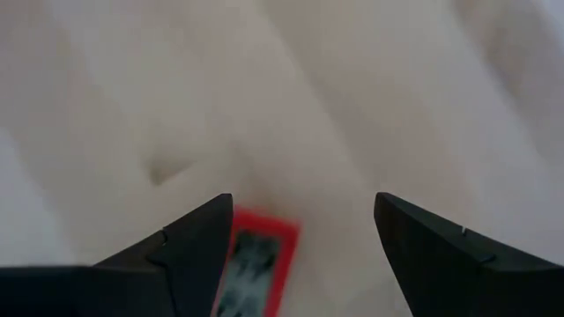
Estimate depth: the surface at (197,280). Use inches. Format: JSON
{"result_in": 2.9}

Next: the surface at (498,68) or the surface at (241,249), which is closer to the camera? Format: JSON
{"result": "surface at (241,249)"}

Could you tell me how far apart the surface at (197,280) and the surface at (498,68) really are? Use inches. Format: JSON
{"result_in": 7.3}

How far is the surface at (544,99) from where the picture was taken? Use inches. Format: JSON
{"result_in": 6.2}

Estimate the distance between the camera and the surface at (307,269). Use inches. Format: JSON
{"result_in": 5.6}

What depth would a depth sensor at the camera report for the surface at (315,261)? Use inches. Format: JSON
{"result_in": 5.7}

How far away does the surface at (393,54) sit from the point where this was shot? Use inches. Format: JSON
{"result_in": 6.1}

